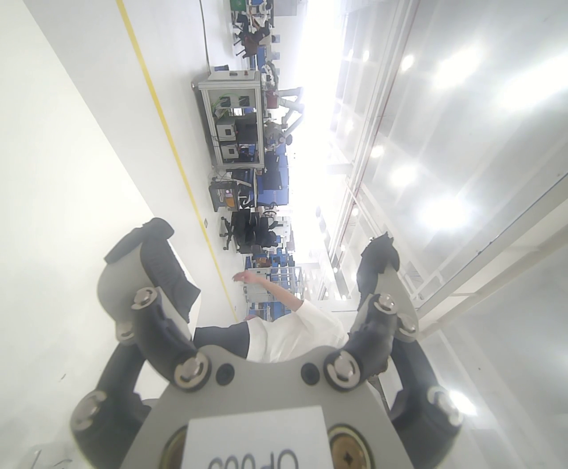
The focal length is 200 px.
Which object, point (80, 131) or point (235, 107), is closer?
point (80, 131)

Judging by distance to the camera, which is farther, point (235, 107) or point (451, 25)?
point (451, 25)

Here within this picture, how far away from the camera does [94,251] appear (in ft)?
1.236

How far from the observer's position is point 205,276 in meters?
2.907

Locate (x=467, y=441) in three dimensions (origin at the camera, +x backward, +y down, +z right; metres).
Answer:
(-3.454, 3.640, 3.394)

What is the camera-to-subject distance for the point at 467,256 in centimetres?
364.3

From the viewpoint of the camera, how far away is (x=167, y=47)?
6.580 ft

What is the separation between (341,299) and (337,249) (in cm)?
182.7

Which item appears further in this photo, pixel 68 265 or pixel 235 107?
pixel 235 107

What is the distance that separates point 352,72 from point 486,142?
404.1cm

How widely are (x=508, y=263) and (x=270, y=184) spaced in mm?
3963

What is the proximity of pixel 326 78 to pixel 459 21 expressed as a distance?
2.783 meters

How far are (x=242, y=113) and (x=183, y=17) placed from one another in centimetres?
119.7

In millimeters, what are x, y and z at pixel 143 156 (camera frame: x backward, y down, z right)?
(-1635, -634, -1067)

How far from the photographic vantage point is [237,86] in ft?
8.817

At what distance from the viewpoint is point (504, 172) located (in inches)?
119.76

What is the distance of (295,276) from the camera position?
6683 mm

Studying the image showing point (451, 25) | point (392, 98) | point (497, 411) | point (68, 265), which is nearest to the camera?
point (68, 265)

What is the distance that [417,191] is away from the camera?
456.8 cm

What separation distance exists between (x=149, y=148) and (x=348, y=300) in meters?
6.804

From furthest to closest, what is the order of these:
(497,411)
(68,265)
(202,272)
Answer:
(497,411), (202,272), (68,265)

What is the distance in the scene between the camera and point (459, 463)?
11.336 feet

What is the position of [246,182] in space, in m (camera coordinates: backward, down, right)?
(-3.450, -0.885, -0.475)
